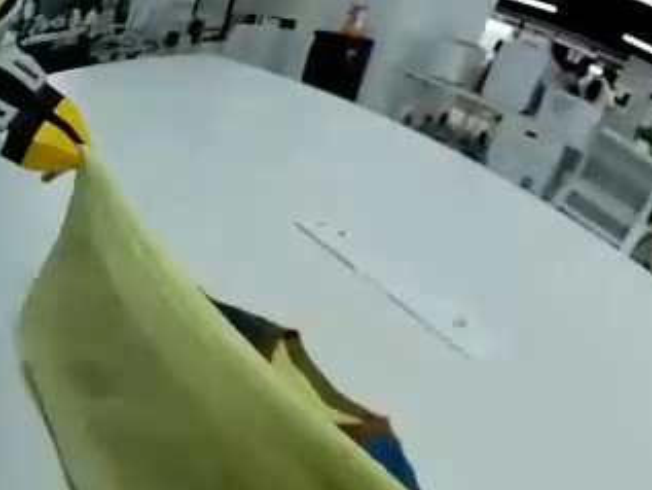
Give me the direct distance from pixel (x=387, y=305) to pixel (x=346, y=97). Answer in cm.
260.3 cm
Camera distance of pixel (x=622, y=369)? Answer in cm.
42.9 cm
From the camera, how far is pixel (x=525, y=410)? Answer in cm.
35.0 cm
